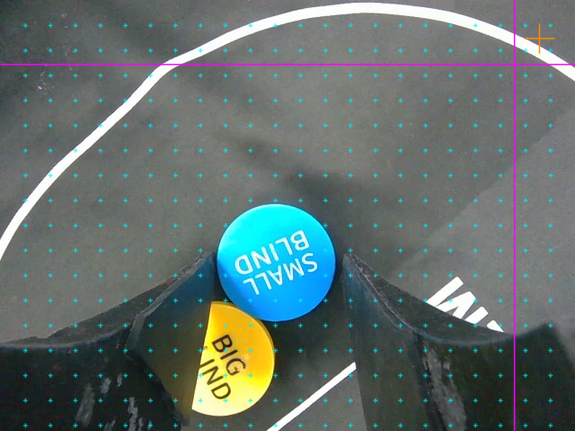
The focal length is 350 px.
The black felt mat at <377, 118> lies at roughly 6in from the camera.
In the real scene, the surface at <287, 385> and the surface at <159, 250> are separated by 3in, point to point.
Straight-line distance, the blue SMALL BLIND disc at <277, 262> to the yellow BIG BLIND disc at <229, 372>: 2in.
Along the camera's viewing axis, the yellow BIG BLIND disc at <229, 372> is 6in out.
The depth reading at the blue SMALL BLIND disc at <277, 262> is 6in.
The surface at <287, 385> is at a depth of 6in.
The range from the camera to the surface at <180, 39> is 6in.
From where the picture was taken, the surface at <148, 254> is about 6in away.
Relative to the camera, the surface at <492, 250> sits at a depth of 6in.
